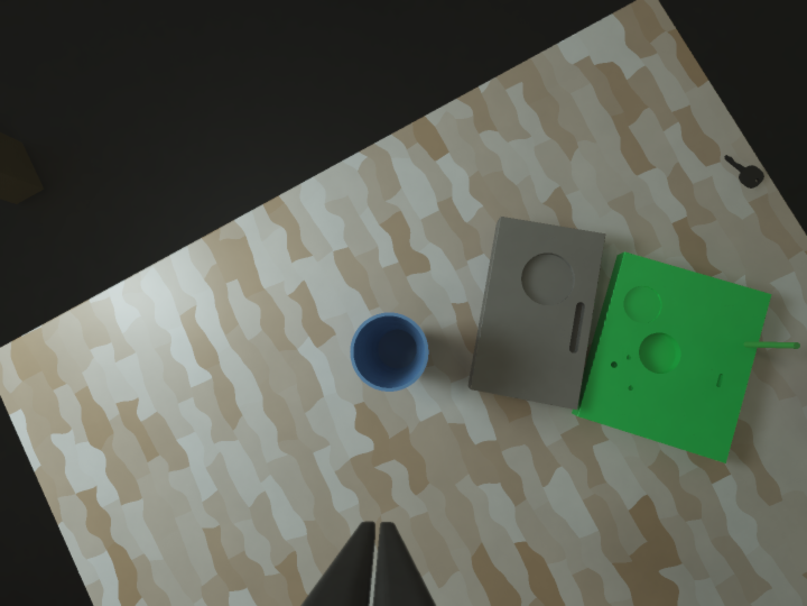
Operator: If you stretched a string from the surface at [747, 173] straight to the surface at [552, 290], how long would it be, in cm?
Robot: Around 24.9 centimeters
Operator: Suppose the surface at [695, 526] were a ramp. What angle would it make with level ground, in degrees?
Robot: Around 0°
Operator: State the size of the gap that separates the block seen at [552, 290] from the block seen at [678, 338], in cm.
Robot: Around 0.5 centimeters
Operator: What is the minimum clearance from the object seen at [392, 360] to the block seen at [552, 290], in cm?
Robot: Around 5.5 centimeters
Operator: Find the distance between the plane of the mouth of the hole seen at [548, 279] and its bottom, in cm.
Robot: Around 0.7 centimeters
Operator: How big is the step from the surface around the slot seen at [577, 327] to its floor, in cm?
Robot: Around 1.0 centimeters
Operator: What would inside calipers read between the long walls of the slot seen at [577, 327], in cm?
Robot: Around 0.9 centimeters
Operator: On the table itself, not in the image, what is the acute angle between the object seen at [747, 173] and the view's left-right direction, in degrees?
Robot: Around 43°
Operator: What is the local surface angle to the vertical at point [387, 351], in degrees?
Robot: Around 90°
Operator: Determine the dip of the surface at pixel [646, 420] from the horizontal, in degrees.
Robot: Around 0°
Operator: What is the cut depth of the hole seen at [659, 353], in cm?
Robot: Around 1.1 centimeters
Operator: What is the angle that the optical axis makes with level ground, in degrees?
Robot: Around 85°
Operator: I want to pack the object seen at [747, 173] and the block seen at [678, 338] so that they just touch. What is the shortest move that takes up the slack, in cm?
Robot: Around 11.0 centimeters
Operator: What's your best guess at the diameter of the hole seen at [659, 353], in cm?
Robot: Around 4.2 centimeters
